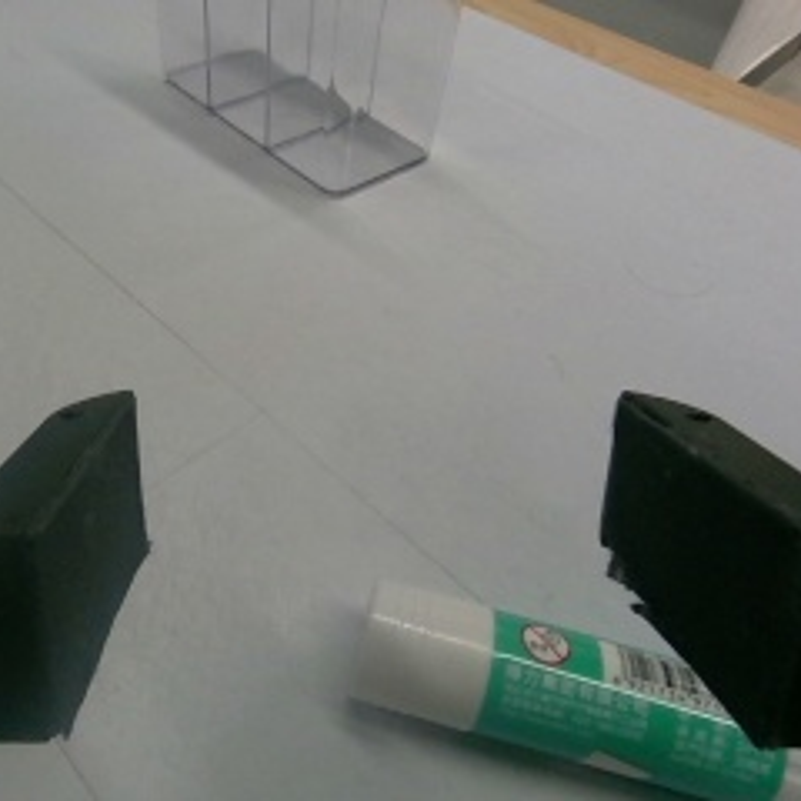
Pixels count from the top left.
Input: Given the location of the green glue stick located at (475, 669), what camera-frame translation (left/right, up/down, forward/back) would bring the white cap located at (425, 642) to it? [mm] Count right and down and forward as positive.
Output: 10, 5, -3
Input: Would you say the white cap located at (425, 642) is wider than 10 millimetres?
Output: yes
